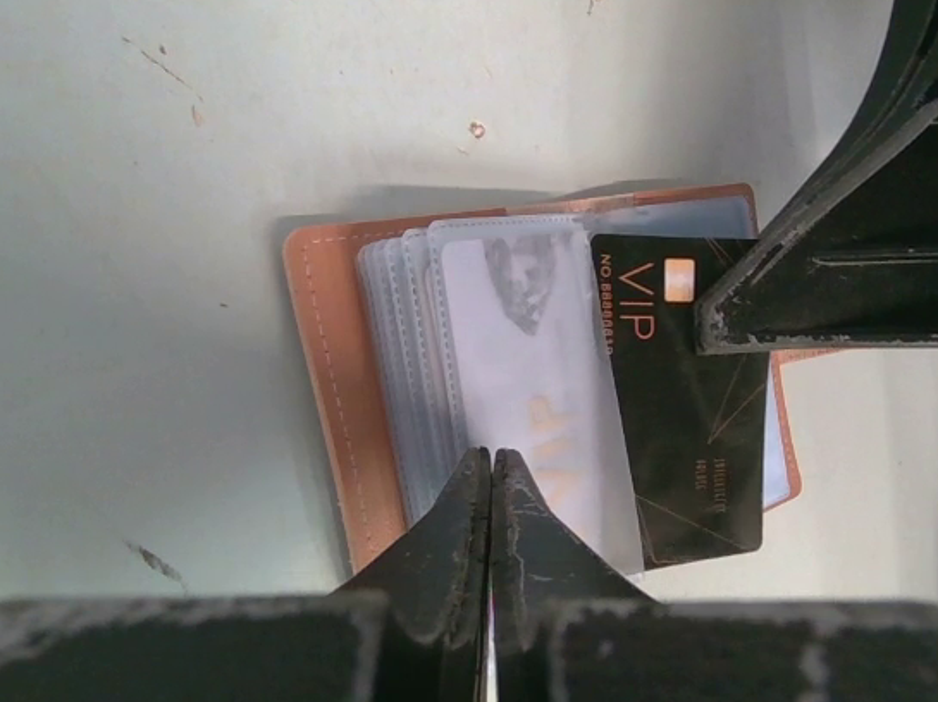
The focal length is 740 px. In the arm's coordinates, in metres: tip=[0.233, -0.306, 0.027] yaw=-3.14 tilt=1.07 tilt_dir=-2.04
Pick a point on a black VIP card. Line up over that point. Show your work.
Black VIP card: at (691, 398)
Going straight down, the gripper lands at: (427, 460)
Gap right in the picture ≈ 0.068 m
Gap up in the picture ≈ 0.013 m
Picture right, in the arm's axes = (cos(yaw), sin(yaw)) = (cos(-3.14), sin(-3.14)) = (-1.000, -0.002)
Picture up, in the arm's axes = (-sin(yaw), cos(yaw)) = (0.002, -1.000)
Move = gap right × picture right + gap up × picture up = 0.068 × (-1.000, -0.002) + 0.013 × (0.002, -1.000) = (-0.068, -0.013) m
Target = tip + move = (0.233, -0.306) + (-0.068, -0.013) = (0.165, -0.319) m
Length of the move = √((-0.068)² + (-0.013)²) = 0.069 m
Lined up to begin with (within 0.02 m)? 0.069 ≥ 0.02, so no
